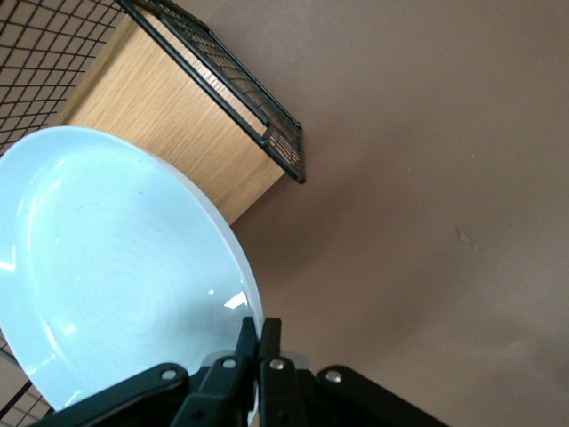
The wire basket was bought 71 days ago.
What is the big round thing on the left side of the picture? A pale blue-white plate
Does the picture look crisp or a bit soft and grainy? A bit soft and grainy
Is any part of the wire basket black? Yes, its wire mesh and frame are black.
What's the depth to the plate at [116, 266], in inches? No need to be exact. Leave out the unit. 7
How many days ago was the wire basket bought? The wire basket was bought 71 days ago.
